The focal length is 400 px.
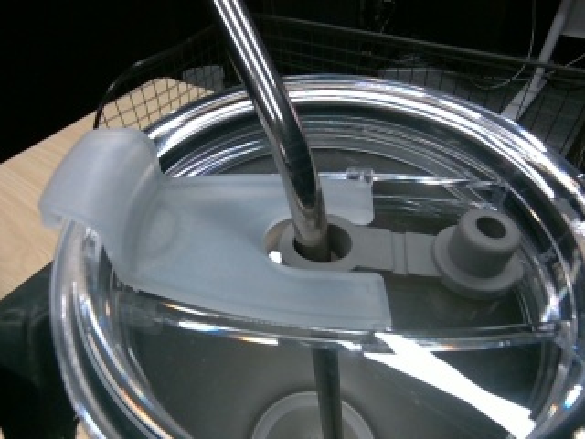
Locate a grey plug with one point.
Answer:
(485, 249)

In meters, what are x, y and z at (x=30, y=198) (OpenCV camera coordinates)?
(-0.311, -0.025, 0.462)

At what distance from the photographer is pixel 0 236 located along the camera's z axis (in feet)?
1.386

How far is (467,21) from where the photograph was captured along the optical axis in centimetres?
166.1

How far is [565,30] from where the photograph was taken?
5.164 ft

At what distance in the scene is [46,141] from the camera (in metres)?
0.543

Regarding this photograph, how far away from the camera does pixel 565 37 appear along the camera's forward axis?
5.554 feet

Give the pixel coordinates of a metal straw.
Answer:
[276, 119]

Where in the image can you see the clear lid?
(355, 275)

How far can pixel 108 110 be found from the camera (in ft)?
1.956

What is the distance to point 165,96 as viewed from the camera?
2.013 feet

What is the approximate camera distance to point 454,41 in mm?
1748
